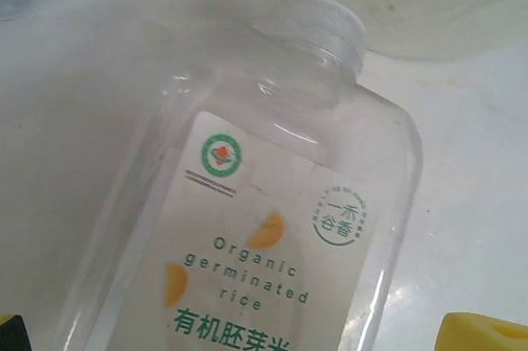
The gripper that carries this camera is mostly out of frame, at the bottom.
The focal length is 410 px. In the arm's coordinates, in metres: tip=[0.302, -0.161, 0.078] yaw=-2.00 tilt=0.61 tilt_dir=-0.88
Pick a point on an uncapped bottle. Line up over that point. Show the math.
Uncapped bottle: at (235, 277)
Where the gripper would land: (227, 332)
Error right in the picture ≈ 0.002 m
Error up in the picture ≈ 0.012 m
Picture right, in the arm's axes = (cos(yaw), sin(yaw)) = (cos(-2.00), sin(-2.00)) = (-0.416, -0.909)
Picture up, in the arm's axes = (-sin(yaw), cos(yaw)) = (0.909, -0.416)
Move = error right × picture right + error up × picture up = 0.002 × (-0.416, -0.909) + 0.012 × (0.909, -0.416) = (0.010, -0.007) m
Target = tip + move = (0.302, -0.161) + (0.010, -0.007) = (0.312, -0.168) m
Distance to move = √(0.010² + (-0.007)²) = 0.012 m
Lined up before moving (within 0.02 m)? 0.012 < 0.02, so yes
